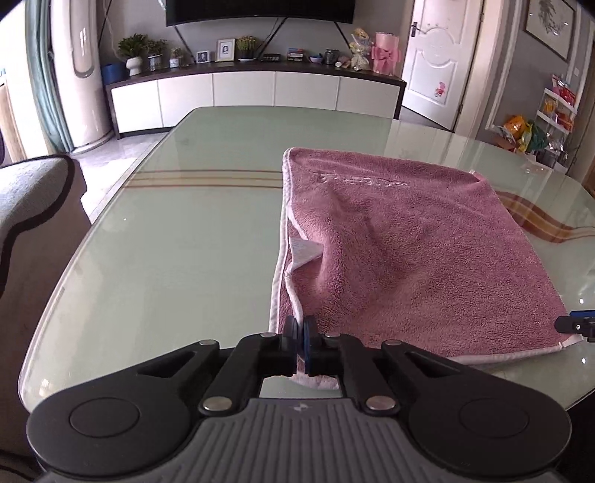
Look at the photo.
- farther of the spot at (x=438, y=328) and the spot at (x=336, y=89): the spot at (x=336, y=89)
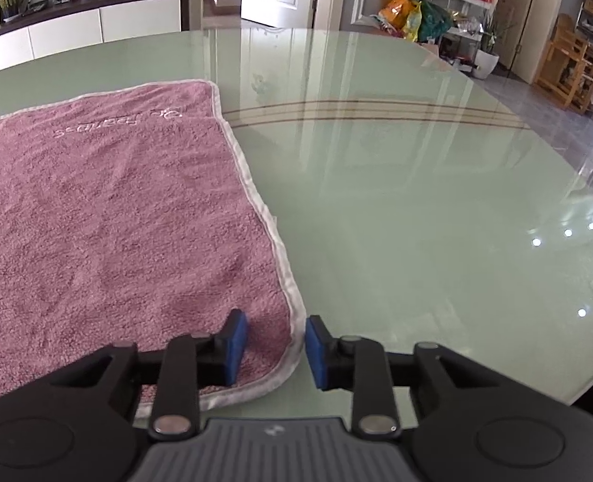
- farther of the spot at (x=450, y=236) and the spot at (x=485, y=49): the spot at (x=485, y=49)
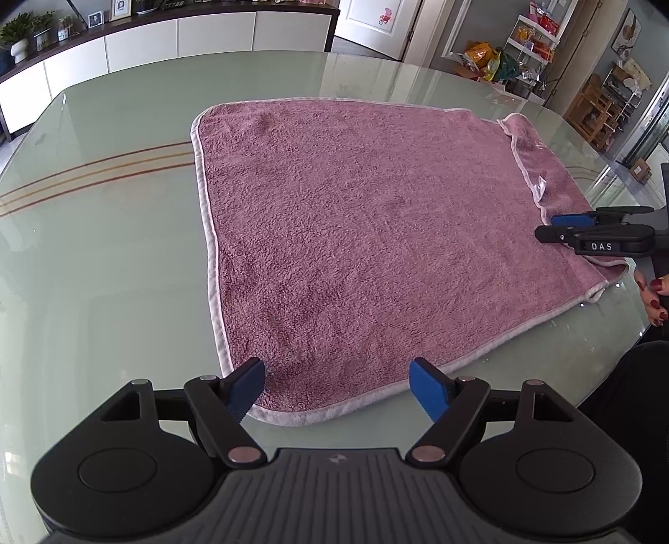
- farther of the spot at (x=296, y=301) and the spot at (x=213, y=200): the spot at (x=213, y=200)
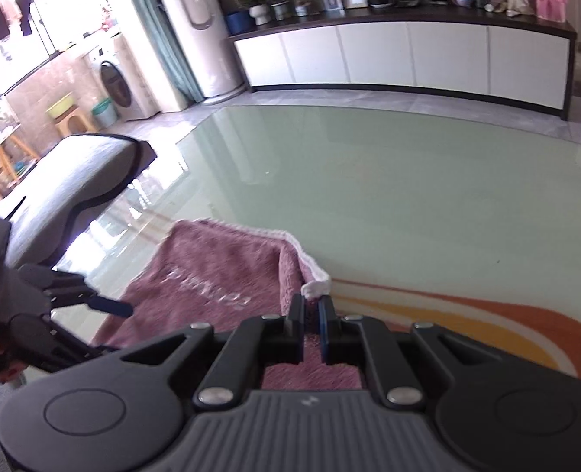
- farther of the spot at (x=495, y=37) and the spot at (x=430, y=292): the spot at (x=495, y=37)
